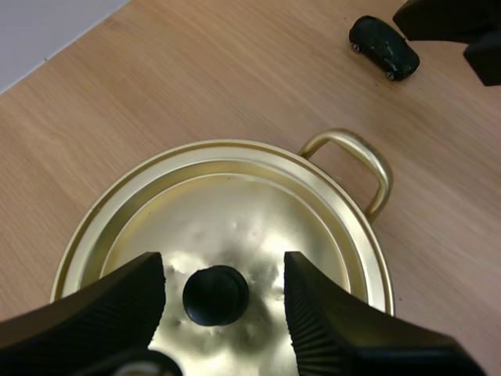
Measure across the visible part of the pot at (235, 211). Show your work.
Physical span ≈ 16.4 cm
Edges: (64, 255), (381, 251)
Apparent span = √((381 − 64)² + (255 − 251)²) = 317 px
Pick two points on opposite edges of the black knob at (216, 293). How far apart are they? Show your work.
Physical span ≈ 2.4 cm
Edges: (216, 265), (216, 325)
Apparent span = 325 − 265 = 60 px
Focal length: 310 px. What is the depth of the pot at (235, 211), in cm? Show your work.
Distance = focal length × physical span / apparent span = 310 × 16.4 / 317 = 16.0 cm
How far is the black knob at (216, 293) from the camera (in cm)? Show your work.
Distance = focal length × physical span / apparent span = 310 × 2.4 / 60 = 12.4 cm
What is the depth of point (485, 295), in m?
0.213
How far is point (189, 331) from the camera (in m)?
0.149
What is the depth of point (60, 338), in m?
0.063
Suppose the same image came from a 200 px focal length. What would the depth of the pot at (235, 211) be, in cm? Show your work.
Distance = focal length × physical span / apparent span = 200 × 16.4 / 317 = 10.3 cm
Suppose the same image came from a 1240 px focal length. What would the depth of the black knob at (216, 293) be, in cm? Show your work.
Distance = focal length × physical span / apparent span = 1240 × 2.4 / 60 = 49.6 cm
